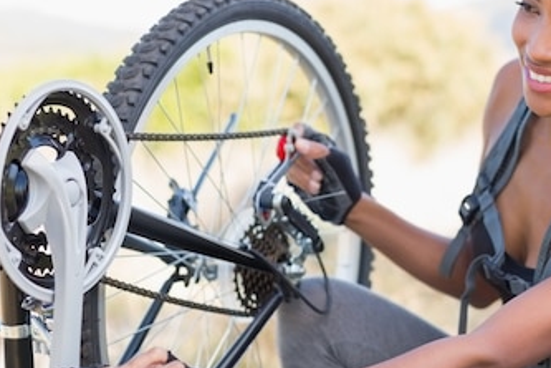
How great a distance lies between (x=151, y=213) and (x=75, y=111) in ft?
0.98

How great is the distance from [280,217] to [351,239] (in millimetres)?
652

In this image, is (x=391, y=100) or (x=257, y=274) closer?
(x=257, y=274)

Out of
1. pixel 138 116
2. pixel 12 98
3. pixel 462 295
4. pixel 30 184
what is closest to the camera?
pixel 30 184

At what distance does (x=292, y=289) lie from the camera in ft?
8.52

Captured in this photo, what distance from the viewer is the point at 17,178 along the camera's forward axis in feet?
5.80

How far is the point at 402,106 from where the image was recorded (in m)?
8.19

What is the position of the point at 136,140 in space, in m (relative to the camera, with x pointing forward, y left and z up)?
(2.23, 0.23, 0.07)

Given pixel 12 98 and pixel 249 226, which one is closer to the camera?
pixel 249 226

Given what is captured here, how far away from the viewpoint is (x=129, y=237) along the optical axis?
7.25 feet

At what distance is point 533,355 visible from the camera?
2083 millimetres

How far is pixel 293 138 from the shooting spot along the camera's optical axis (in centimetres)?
261

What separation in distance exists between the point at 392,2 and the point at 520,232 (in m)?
5.66

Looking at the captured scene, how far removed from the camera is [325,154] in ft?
8.59

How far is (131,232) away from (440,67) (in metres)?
6.22

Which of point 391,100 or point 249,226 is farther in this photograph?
point 391,100

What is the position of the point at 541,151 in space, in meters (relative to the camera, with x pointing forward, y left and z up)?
(2.59, -0.52, 0.06)

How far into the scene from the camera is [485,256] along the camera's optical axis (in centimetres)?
255

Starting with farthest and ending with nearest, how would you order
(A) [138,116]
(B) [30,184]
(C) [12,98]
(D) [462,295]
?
(C) [12,98]
(D) [462,295]
(A) [138,116]
(B) [30,184]

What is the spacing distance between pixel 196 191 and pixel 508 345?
73 centimetres

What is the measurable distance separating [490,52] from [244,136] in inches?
248

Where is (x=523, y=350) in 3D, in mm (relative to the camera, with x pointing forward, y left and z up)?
(2063, -388, -260)

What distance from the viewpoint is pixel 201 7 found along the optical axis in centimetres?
247
